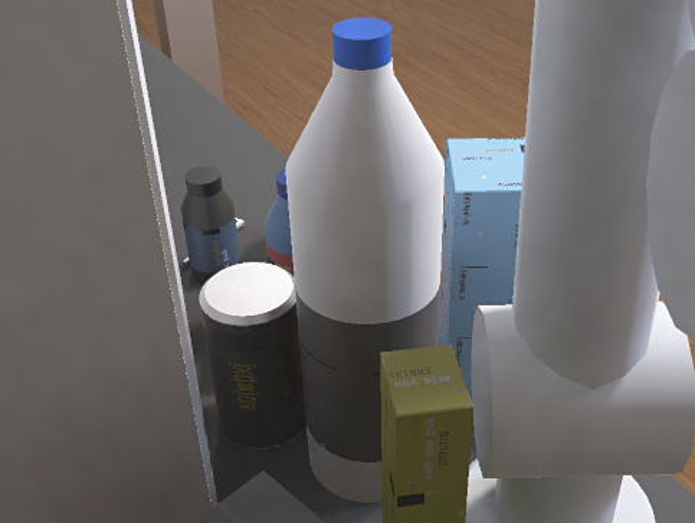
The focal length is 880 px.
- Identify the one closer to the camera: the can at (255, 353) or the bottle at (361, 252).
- The bottle is in front.
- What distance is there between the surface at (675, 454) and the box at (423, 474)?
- I'd say 13.0 cm.
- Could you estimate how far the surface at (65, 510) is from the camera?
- 49.5 cm or so.
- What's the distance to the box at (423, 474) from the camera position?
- I'd estimate 42.2 cm.
